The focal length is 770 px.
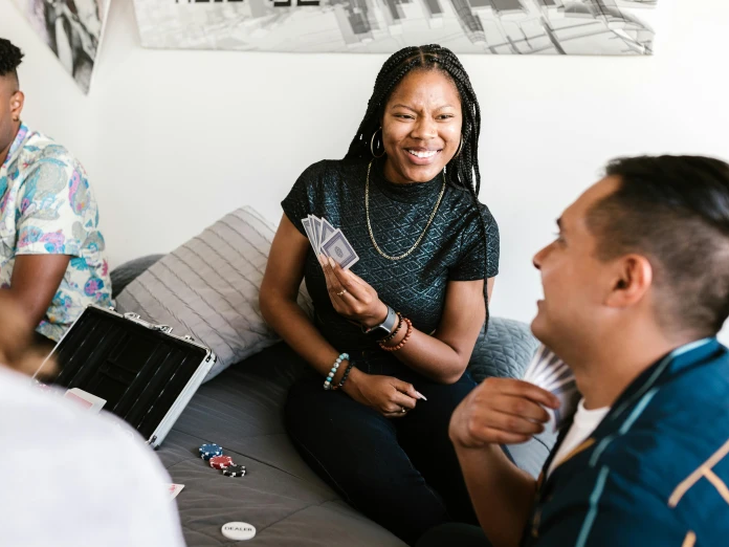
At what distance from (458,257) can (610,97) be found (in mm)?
783

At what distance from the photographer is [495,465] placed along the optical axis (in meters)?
1.24

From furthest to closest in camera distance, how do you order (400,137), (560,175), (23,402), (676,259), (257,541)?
(560,175), (400,137), (257,541), (676,259), (23,402)

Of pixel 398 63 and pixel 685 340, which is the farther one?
pixel 398 63

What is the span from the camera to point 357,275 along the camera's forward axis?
6.58 ft

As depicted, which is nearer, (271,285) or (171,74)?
(271,285)

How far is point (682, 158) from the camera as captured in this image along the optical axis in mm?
1070

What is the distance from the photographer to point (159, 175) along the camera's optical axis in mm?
3148

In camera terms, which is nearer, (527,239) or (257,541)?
(257,541)

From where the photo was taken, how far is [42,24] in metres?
3.15

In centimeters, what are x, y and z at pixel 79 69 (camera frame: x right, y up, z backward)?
(-117, 84, -313)

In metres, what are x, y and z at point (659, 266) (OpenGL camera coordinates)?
(0.39, 0.01, -1.02)

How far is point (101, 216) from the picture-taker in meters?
3.32

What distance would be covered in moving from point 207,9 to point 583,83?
138cm

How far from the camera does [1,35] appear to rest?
3228 millimetres

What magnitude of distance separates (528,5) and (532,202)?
61 centimetres

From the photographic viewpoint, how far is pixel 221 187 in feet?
9.92

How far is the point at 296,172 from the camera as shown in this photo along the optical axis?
9.35ft

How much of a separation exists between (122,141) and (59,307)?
1182mm

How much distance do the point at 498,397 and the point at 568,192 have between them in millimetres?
1426

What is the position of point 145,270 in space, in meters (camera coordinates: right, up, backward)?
(-0.75, 0.01, -2.61)

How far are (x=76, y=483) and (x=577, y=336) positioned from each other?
756 millimetres

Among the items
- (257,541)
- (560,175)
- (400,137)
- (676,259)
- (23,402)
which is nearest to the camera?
(23,402)
